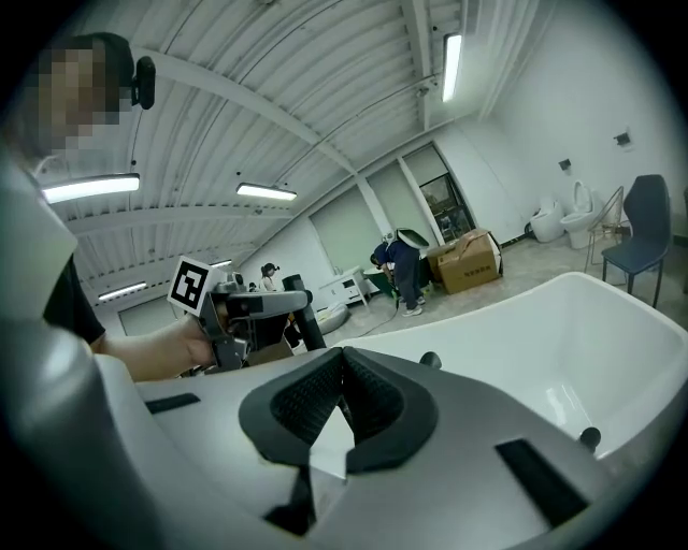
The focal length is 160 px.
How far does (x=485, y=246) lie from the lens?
1.68 meters

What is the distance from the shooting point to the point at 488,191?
236.2 centimetres

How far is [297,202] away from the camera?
380.7cm

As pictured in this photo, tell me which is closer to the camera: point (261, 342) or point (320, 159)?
point (261, 342)

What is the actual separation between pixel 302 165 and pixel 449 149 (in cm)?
287.5

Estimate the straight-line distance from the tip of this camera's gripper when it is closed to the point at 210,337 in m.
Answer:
0.17

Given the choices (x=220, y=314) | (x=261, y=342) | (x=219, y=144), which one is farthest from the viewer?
(x=219, y=144)

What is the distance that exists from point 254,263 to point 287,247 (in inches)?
74.62

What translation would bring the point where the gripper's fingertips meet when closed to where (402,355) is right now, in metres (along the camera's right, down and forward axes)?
(0.325, 0.432, 0.744)

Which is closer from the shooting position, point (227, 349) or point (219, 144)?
point (227, 349)

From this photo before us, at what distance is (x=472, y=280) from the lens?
6.132ft

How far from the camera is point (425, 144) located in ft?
8.73

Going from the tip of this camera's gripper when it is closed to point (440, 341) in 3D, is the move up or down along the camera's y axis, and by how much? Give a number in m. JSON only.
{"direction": "down", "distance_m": 0.320}

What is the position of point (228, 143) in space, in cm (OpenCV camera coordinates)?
(-138.6, -149.1, 135.7)

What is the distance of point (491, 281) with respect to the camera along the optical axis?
1.74 metres

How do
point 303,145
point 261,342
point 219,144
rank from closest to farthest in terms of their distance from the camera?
point 261,342, point 219,144, point 303,145

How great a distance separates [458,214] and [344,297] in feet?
10.17

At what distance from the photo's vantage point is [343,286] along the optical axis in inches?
142.74

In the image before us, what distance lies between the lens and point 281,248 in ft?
15.48

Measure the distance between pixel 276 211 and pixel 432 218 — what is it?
344.9 cm

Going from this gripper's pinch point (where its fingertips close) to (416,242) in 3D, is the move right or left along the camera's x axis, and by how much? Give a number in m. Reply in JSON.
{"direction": "right", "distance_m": 0.872}

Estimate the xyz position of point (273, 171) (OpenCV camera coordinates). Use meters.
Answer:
(-1.203, -1.631, 2.294)

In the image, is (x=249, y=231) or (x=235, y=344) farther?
(x=249, y=231)

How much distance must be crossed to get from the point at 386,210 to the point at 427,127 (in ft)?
6.11

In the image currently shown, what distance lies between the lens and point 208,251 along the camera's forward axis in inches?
139.05

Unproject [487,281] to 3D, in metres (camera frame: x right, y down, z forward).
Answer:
(1.874, 0.149, 1.783)

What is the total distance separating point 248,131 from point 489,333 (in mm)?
2761
